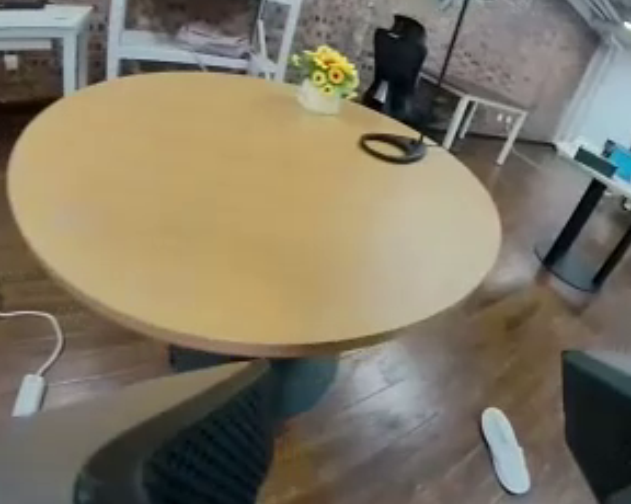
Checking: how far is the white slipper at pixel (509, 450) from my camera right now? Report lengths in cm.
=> Around 95.2 cm.
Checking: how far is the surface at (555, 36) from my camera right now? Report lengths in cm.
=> Around 329.0 cm.
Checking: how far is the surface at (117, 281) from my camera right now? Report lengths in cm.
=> Around 35.0 cm.
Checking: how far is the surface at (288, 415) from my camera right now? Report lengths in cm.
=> Around 100.5 cm.
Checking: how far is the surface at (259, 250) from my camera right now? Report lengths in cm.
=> Around 43.2 cm.
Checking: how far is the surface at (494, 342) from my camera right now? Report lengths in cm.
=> Around 134.4 cm.
